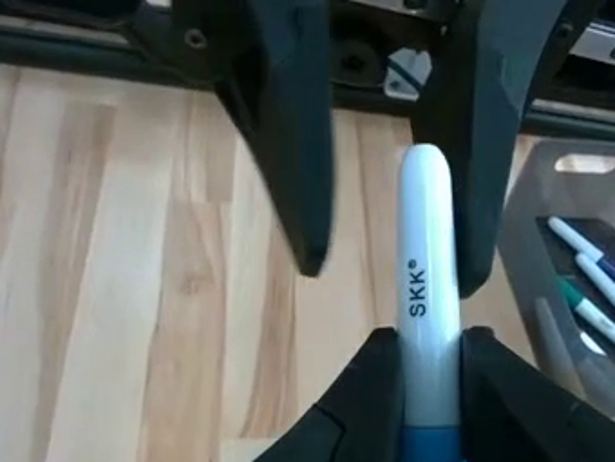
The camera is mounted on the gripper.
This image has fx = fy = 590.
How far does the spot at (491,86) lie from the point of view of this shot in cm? 11.5 cm.
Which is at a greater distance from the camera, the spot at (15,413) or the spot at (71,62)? The spot at (71,62).
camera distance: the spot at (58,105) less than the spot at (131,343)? No.
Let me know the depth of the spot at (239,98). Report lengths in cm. 13.5 cm.
